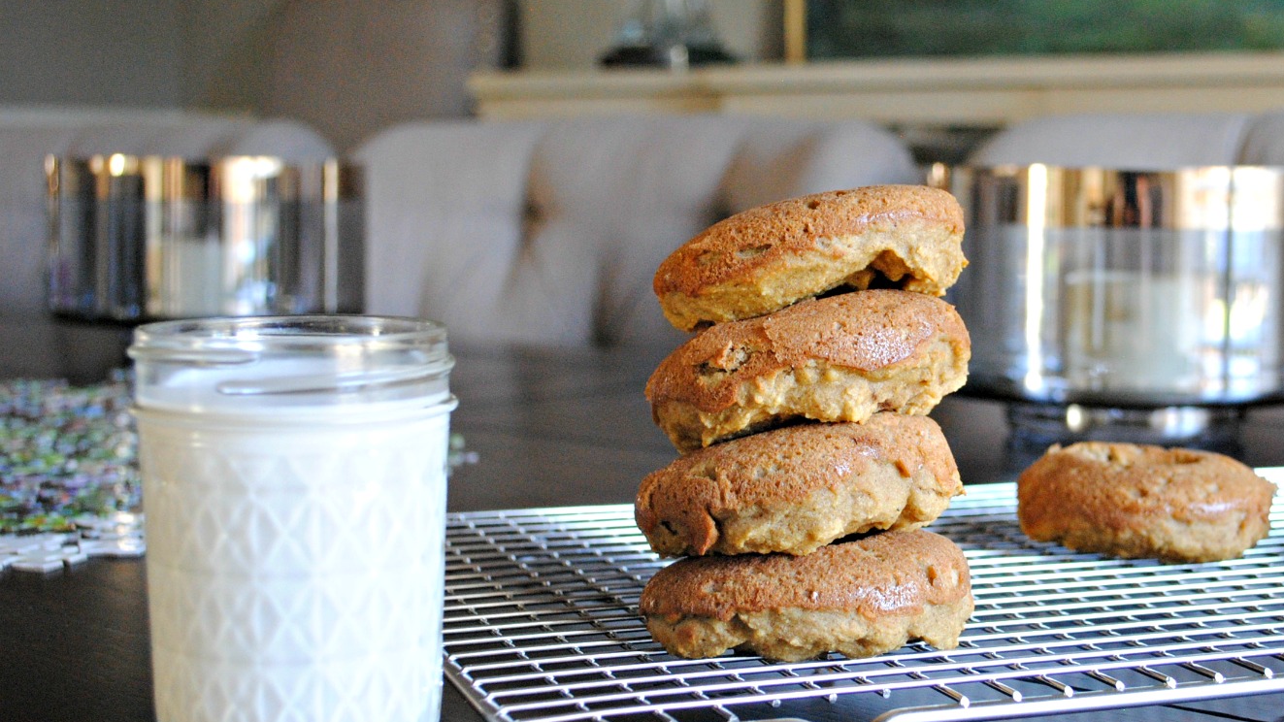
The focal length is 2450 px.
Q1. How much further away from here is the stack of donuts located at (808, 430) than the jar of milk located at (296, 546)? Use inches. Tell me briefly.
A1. Roughly 4 in farther from the camera.

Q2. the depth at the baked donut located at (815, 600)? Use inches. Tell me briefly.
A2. Looks like 23 in.

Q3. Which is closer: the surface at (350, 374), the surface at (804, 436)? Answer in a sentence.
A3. That's the surface at (350, 374).

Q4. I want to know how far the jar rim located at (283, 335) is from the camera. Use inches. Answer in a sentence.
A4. The camera is 21 in from the jar rim located at (283, 335).

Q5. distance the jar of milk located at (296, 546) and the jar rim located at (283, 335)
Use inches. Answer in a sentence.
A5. My estimate is 2 in.

